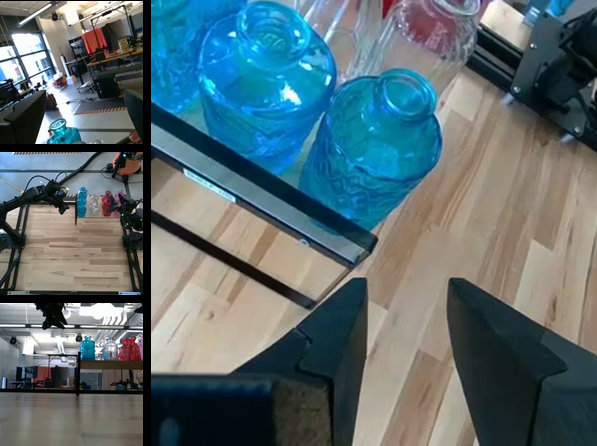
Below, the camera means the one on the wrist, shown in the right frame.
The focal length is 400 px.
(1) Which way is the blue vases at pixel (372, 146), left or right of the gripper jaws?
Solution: left
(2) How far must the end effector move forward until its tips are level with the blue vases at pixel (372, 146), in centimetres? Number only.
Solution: 9.3
